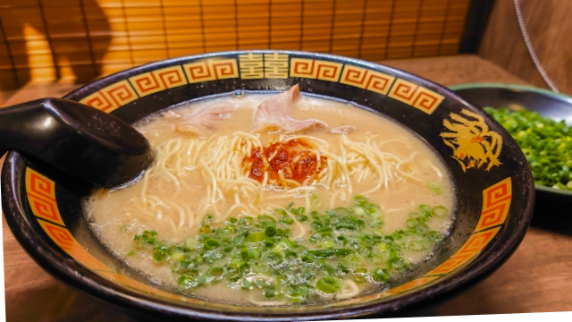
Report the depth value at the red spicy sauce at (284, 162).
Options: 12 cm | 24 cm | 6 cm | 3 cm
24 cm
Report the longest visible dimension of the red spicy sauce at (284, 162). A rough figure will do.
4 cm.
